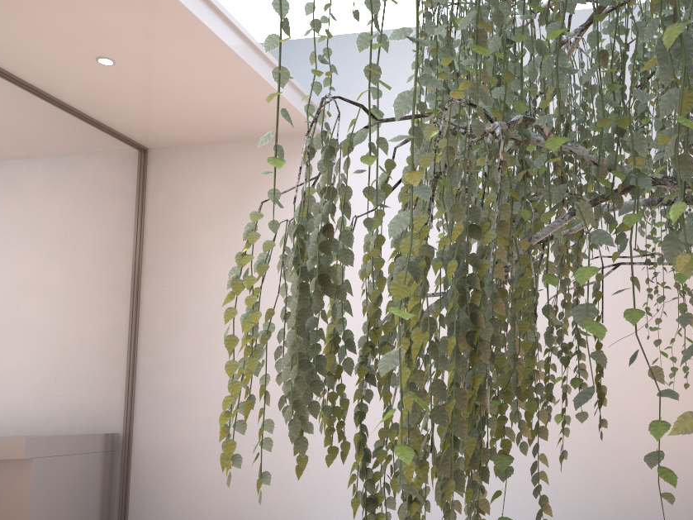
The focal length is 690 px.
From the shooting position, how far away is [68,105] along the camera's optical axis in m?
4.18

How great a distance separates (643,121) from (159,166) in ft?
11.3

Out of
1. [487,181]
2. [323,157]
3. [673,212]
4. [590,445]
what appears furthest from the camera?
[590,445]

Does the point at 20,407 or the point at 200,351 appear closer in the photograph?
the point at 20,407

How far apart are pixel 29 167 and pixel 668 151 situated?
12.5ft

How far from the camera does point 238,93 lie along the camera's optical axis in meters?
3.90

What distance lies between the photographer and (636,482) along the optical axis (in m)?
3.25

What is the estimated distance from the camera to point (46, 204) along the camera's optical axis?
3.99 meters

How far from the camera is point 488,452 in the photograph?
949mm

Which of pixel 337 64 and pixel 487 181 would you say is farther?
pixel 337 64

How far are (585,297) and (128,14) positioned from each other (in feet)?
7.97

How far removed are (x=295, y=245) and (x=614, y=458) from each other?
9.71 ft

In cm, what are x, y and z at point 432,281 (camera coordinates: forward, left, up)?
(389, -47, -12)

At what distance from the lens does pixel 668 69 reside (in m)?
0.62

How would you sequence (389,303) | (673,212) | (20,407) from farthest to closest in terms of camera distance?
(20,407) → (389,303) → (673,212)

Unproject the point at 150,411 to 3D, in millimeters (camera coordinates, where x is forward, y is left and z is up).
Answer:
(4365, 1078, -883)

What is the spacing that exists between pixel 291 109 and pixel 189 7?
3.12ft

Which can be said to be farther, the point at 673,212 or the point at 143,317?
the point at 143,317

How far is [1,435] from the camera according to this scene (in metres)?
3.61

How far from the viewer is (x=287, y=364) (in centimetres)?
97

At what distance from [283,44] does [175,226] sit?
1254mm

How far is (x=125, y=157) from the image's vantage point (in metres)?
4.56

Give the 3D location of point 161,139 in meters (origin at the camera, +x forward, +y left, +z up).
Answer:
(4.58, 1.05, 0.69)
